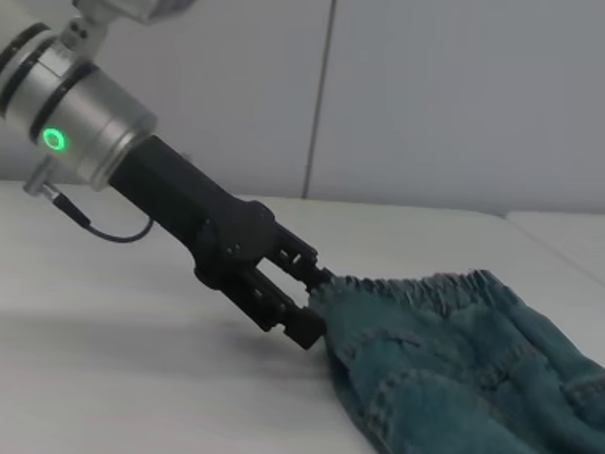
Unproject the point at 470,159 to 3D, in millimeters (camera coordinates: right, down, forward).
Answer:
(163, -65, 935)

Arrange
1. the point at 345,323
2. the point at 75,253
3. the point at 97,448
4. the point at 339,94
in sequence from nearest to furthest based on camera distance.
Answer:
the point at 97,448 → the point at 345,323 → the point at 75,253 → the point at 339,94

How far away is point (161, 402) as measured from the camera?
498 mm

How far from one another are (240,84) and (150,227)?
0.168 metres

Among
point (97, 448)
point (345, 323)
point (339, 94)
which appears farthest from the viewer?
point (339, 94)

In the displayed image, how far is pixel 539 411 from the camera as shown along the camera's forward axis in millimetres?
509

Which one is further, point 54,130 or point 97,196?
point 97,196

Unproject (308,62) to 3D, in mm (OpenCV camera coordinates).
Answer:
(6, -146, 854)

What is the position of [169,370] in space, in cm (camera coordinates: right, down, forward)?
(-7.4, 8.0, 53.5)

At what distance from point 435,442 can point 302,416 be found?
0.087 meters

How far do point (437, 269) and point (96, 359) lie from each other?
1.054 ft

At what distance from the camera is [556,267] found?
812 millimetres

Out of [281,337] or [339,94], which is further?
[339,94]

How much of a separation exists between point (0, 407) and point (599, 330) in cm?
41.8

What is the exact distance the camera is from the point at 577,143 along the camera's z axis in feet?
3.152

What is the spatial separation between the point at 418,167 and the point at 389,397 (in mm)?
470

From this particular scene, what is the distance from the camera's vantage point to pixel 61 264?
0.664 m

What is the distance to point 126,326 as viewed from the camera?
0.582 m

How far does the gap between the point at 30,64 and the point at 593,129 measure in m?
0.633

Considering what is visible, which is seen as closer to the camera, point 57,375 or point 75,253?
point 57,375

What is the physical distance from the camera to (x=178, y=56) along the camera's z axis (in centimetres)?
82.6

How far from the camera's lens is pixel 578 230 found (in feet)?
3.059

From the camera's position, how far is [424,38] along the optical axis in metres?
0.875
